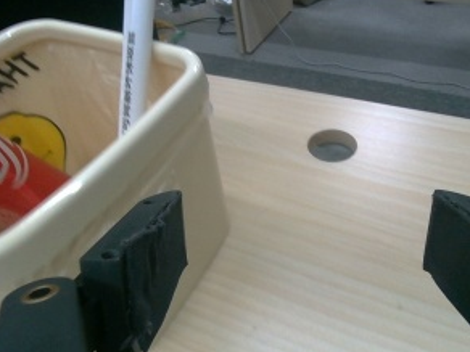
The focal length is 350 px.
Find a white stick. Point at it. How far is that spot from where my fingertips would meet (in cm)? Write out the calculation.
Where the fingertips would meet: at (300, 205), depth ≈ 11.2 cm
White stick: at (134, 12), depth ≈ 17.9 cm
Forward = object depth - fingertip depth = 17.9 - 11.2 = 6.7 cm
Right of the fingertips ≈ -8.0 cm
Down from the fingertips ≈ -9.5 cm
Straight-line distance = sqrt(forward^2 + right^2 + down^2) = sqrt(6.7^2 + (-8.0)^2 + (-9.5)^2) = 14.1 cm
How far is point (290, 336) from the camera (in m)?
0.24
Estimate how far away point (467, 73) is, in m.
1.58
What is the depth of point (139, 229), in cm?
7.5
